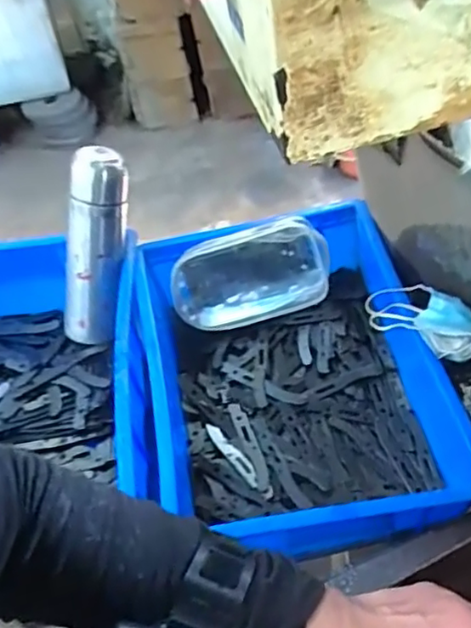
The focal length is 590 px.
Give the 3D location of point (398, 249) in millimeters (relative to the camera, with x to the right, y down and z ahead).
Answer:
(200, -78, 701)

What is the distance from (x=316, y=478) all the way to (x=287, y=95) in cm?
42.0

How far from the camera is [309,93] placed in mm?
365

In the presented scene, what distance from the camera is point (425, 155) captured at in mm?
548

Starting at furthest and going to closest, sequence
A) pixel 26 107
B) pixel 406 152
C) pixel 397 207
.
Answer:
1. pixel 26 107
2. pixel 397 207
3. pixel 406 152

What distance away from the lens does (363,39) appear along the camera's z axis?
0.350m

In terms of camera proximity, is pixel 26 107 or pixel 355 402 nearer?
pixel 355 402

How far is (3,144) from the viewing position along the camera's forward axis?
215.9cm

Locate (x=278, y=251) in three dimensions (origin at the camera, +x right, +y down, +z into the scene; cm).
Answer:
(5.8, -7.7, 74.0)

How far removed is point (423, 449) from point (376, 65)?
0.423 metres

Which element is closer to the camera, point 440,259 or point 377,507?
point 377,507

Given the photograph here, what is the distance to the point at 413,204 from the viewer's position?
0.615m

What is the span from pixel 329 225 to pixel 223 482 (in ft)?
1.136

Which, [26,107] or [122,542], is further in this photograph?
[26,107]

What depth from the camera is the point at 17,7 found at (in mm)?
1790

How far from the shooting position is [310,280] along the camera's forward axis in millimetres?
747

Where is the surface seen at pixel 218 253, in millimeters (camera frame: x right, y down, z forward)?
(-15, -73, 747)

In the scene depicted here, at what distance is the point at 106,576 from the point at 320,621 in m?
0.121

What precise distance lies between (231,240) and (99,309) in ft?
0.591

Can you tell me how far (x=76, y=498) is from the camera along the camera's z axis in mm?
340

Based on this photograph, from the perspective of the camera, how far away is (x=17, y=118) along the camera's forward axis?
2.143m

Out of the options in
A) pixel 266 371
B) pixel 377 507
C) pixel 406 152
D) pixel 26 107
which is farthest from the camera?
pixel 26 107

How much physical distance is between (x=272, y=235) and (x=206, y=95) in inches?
56.06
